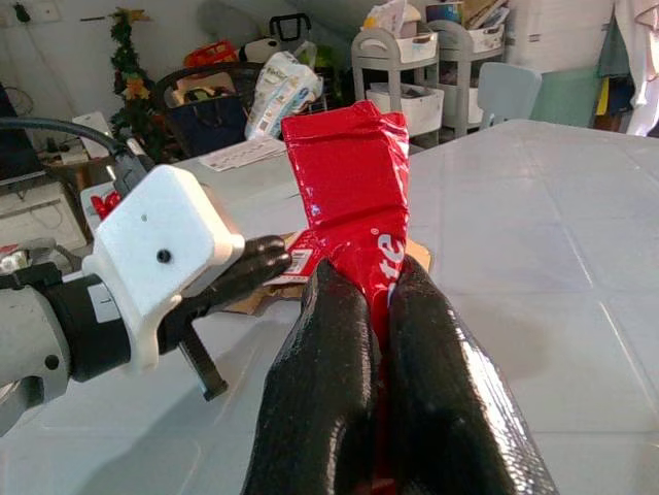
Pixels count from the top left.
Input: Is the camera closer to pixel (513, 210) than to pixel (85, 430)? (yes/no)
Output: no
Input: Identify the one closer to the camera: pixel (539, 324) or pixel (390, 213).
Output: pixel (390, 213)
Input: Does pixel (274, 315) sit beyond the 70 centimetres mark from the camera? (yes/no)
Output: no
